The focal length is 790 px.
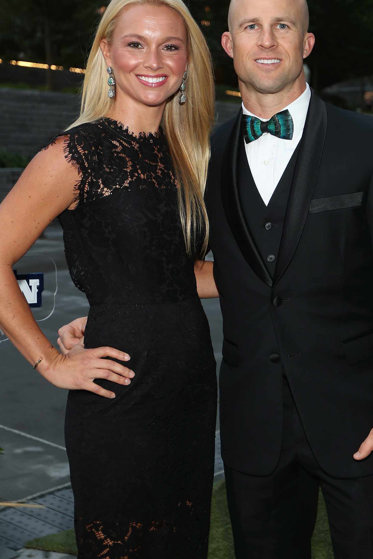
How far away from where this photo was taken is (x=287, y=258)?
245 centimetres

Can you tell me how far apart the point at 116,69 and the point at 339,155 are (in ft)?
2.61

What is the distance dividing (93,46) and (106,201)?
576 millimetres

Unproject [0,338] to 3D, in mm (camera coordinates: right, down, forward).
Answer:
(-1034, 329, 4418)

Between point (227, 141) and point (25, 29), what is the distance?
36868 millimetres

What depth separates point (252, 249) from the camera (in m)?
2.51

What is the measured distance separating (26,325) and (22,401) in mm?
4452

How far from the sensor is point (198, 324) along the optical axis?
2.61m

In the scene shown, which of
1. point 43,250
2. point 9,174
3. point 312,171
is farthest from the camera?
point 9,174

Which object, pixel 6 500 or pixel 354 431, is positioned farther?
pixel 6 500

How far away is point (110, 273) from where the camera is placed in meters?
2.50

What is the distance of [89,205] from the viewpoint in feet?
8.14

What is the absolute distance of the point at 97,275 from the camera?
8.23 ft

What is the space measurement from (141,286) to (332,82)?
42.9 metres

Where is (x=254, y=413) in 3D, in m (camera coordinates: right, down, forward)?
(0.22, 0.44, 2.58)

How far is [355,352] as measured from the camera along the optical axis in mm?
2499

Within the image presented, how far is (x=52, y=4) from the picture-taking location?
34.6 metres

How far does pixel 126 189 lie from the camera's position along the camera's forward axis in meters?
2.51

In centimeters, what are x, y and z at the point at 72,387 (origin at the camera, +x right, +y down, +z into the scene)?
(-36, 34, 250)

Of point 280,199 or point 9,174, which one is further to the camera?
point 9,174

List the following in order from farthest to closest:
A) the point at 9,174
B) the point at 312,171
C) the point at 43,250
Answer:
the point at 9,174 > the point at 43,250 > the point at 312,171

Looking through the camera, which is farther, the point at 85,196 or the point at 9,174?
the point at 9,174

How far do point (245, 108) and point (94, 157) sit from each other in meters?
0.56
